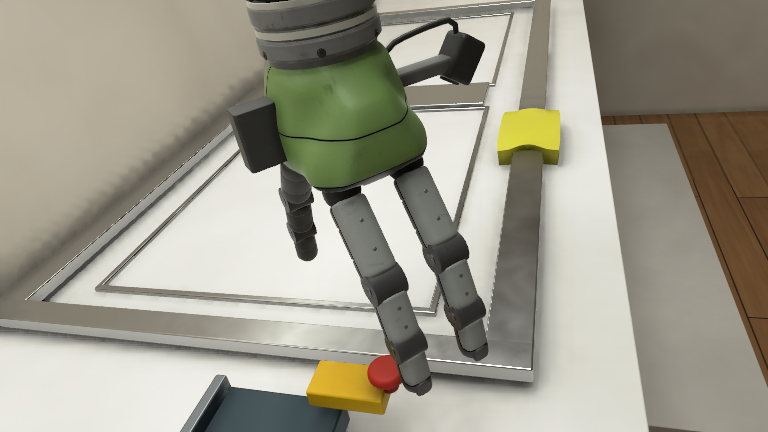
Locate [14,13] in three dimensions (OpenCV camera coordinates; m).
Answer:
(-0.423, -0.232, 0.620)

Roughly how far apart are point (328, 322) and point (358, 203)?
0.950 feet

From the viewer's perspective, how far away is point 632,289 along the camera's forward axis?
1331 mm

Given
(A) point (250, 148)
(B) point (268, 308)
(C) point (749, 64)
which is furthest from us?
(C) point (749, 64)

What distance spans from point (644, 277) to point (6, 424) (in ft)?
4.342

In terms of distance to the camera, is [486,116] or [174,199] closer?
[174,199]

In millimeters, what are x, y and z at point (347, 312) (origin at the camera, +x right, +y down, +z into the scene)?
(-36, 95, 532)

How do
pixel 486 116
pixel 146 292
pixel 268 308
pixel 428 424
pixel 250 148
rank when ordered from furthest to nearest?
pixel 486 116
pixel 146 292
pixel 268 308
pixel 428 424
pixel 250 148

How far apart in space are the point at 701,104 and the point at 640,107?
284 millimetres

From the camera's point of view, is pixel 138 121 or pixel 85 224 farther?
pixel 138 121

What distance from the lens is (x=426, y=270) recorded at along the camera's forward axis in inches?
22.37

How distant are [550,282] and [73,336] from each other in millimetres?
489

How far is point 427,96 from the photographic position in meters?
0.966

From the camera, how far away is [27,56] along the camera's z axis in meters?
0.637

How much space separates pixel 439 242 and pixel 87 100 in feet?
2.097

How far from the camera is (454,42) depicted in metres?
0.294

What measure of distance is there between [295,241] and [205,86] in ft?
2.248

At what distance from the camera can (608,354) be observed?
0.442 m

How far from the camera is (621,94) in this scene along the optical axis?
9.311ft

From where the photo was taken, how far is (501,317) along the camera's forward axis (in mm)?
467

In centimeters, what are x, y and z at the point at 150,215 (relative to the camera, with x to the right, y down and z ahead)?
(-32.9, -0.1, 76.3)

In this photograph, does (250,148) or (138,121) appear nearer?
(250,148)

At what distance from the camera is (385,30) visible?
1.453 metres
